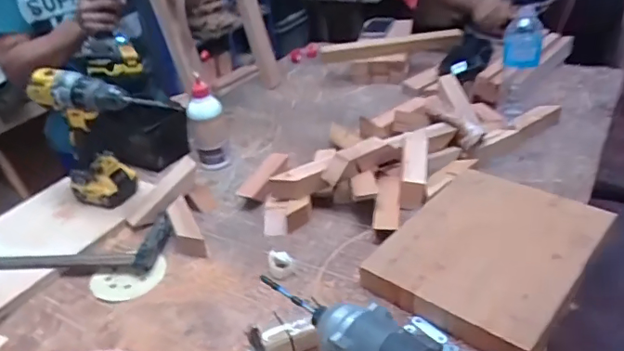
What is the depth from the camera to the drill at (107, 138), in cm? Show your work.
Opposite edges: (39, 105), (180, 105)
True size across the view ≈ 26.2 cm
Apparent size = 180 - 39 = 141 px
Focal length ≈ 520 px
Distance from the camera = focal length · true size / apparent size = 520 · 26.2 / 141 = 96.6 cm
